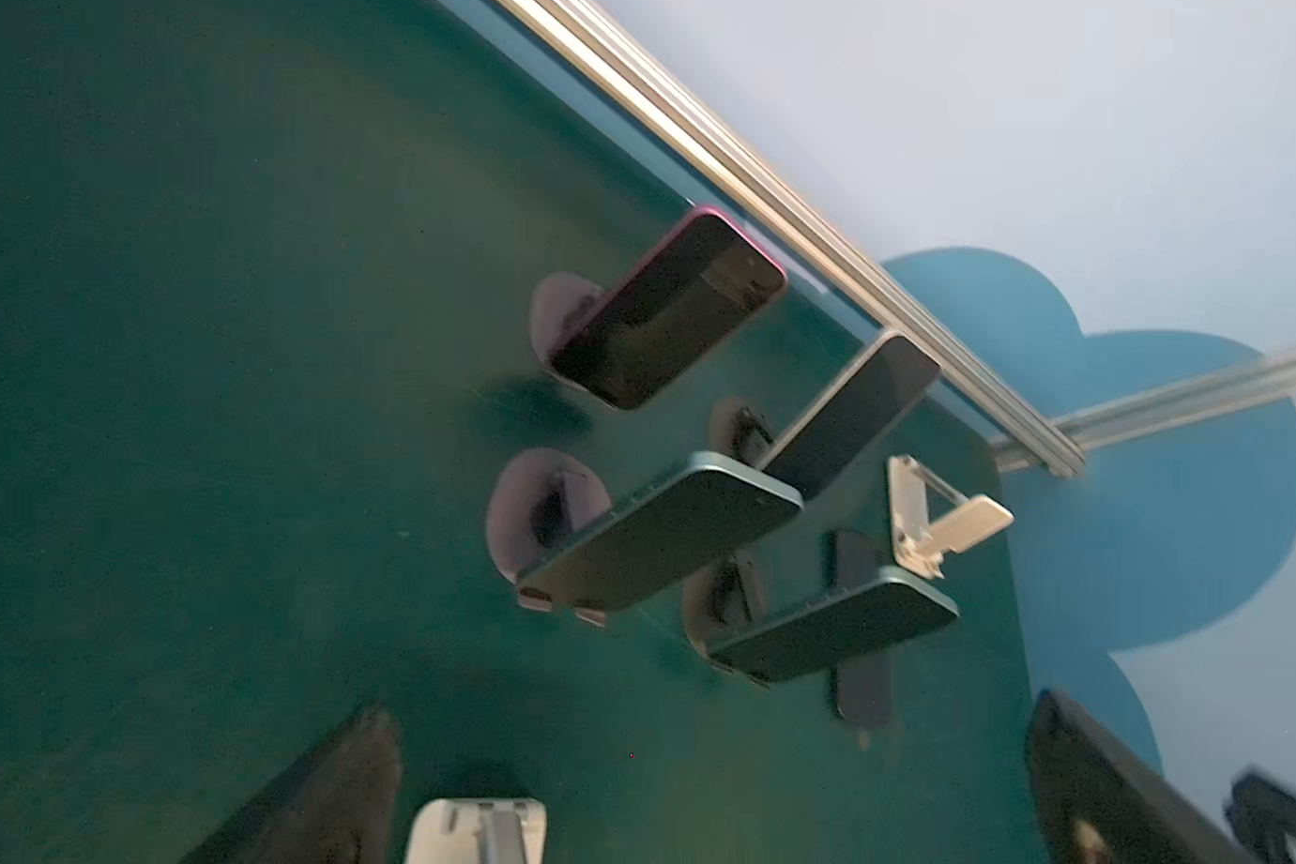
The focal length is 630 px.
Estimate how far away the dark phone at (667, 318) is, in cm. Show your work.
Real span ≈ 6.6 cm
Opposite edges: (625, 275), (702, 355)
Span in the image = √((702 − 625)² + (355 − 275)²) = 111 px
Distance from the camera = focal length × real span / span in the image = 630 × 6.6 / 111 = 37.5 cm
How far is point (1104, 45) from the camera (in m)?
0.45
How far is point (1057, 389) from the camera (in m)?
0.78
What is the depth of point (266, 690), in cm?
26.5
